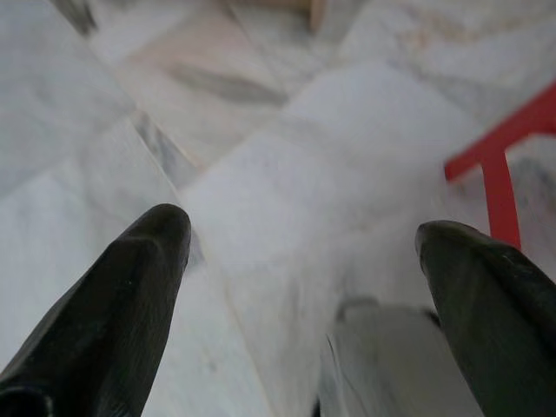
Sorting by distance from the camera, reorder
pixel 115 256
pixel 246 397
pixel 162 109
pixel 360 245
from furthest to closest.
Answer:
pixel 162 109 > pixel 360 245 > pixel 246 397 > pixel 115 256

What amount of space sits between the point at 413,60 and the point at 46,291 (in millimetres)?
811

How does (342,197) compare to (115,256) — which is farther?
(342,197)

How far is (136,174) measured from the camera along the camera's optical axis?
0.625 m

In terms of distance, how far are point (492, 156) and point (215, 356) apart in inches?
18.90

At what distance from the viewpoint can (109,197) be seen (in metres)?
0.608

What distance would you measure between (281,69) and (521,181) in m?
0.498

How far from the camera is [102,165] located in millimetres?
639

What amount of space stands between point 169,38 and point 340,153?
477 mm

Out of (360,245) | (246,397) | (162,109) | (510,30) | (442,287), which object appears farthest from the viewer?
(510,30)

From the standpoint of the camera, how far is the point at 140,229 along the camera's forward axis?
0.266ft

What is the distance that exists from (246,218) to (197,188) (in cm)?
10.2

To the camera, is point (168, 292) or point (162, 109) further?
point (162, 109)

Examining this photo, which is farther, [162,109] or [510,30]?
[510,30]

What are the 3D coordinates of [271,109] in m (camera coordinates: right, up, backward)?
(-0.016, 0.190, -0.682)

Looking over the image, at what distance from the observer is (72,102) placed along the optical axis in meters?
0.739

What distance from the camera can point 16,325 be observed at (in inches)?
21.01

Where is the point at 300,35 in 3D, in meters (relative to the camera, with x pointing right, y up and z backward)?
(0.044, 0.380, -0.772)

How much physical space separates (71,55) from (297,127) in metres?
0.551

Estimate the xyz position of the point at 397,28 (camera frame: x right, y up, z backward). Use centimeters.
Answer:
(25.9, 39.8, -77.4)

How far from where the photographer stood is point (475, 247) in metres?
0.075

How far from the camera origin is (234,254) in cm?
56.7

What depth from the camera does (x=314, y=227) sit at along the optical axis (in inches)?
22.95
